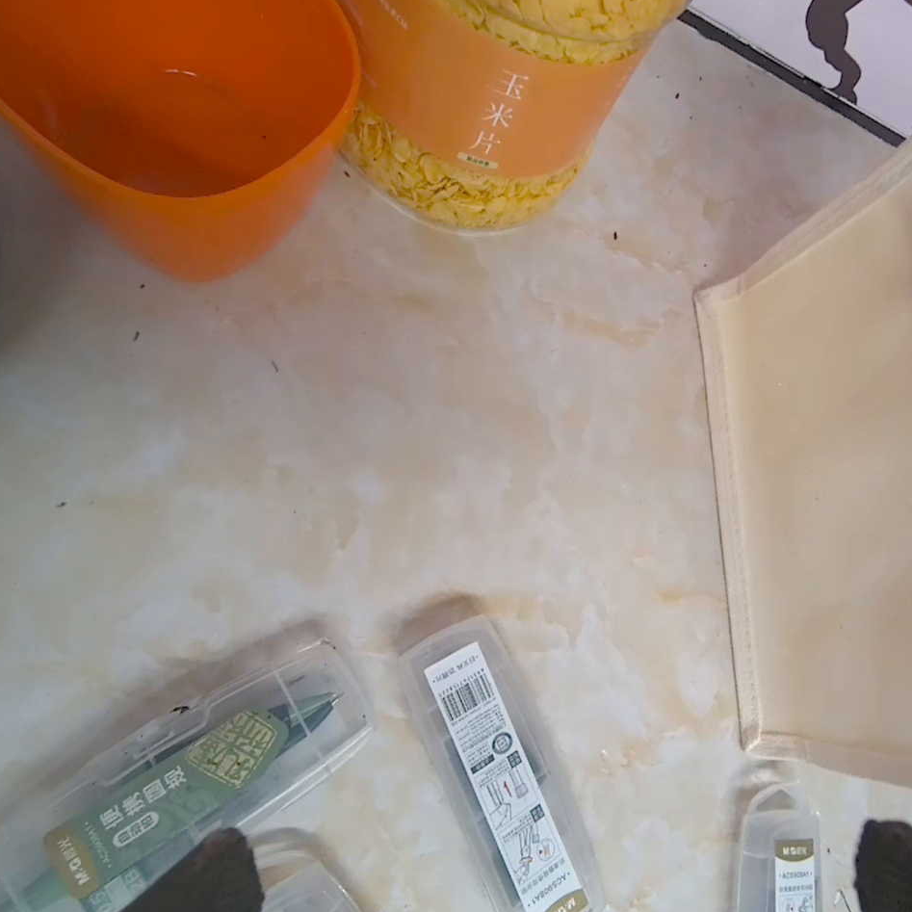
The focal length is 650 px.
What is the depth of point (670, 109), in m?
0.389
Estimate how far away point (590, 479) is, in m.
0.319
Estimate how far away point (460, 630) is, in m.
0.267
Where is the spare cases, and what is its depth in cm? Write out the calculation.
Location: (500, 780)
Edges: (463, 822), (565, 778)
Size in the image = √((565 - 463)² + (822 - 778)²) = 111 px
True size ≈ 4.4 cm
Distance from the camera = focal length · true size / size in the image = 650 · 4.4 / 111 = 25.8 cm
